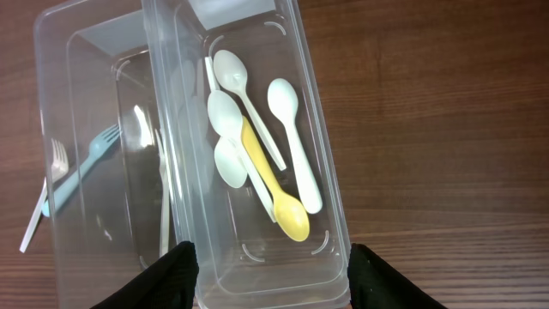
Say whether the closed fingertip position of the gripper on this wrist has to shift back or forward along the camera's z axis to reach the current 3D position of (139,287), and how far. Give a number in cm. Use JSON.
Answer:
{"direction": "back", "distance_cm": 3.2}

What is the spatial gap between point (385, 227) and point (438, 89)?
0.526ft

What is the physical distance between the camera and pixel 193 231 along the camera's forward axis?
1.079ft

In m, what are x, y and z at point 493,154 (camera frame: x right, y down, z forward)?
(0.230, 0.001, 0.286)

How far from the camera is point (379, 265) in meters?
0.074

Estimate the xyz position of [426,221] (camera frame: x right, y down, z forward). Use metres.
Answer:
(0.163, 0.071, 0.291)

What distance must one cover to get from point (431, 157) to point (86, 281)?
1.455 feet

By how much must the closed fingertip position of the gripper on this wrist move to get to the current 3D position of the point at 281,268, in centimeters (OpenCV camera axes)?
(1.1, 9.4, 21.8)

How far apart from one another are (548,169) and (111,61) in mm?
527

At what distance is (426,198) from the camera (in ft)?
0.961

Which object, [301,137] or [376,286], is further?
[301,137]

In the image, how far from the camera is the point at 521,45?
0.955 ft

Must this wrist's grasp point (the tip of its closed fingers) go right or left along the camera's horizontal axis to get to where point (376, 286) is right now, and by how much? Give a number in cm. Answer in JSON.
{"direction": "right", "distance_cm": 2.7}

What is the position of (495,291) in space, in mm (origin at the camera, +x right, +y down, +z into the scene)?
(222, 137, 274)

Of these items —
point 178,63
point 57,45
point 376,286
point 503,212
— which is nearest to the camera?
point 376,286

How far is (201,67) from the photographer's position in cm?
35.3

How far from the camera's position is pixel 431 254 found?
0.287 meters

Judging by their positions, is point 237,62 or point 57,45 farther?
point 57,45

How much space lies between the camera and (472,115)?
0.293m

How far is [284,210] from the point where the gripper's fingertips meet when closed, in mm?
206

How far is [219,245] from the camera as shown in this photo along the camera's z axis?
1.075 ft

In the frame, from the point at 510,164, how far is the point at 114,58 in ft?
1.613

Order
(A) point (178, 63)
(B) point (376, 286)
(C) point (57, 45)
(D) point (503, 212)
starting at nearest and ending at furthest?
(B) point (376, 286) < (D) point (503, 212) < (A) point (178, 63) < (C) point (57, 45)

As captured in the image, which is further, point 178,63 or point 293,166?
point 178,63

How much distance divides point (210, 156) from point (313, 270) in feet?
0.582

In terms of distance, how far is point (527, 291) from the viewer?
269 millimetres

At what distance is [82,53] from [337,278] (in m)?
0.446
